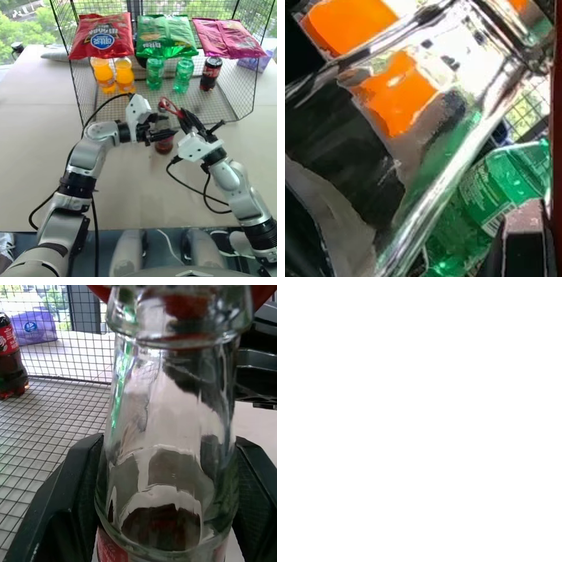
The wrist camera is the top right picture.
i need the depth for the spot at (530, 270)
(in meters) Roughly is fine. ~0.07 meters.
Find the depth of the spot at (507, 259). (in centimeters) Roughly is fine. ~7 centimeters.
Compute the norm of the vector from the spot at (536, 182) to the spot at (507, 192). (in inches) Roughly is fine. ~1 inch.
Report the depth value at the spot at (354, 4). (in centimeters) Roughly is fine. ~39 centimeters.
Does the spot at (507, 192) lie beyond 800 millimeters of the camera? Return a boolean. False
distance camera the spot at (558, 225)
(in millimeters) ~76 millimeters.
